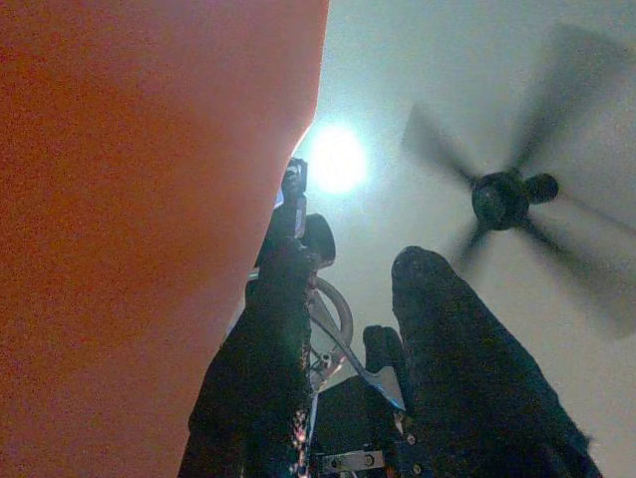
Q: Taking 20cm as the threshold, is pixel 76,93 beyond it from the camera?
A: no
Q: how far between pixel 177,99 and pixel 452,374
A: about 8.6cm
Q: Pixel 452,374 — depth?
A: about 6.5cm
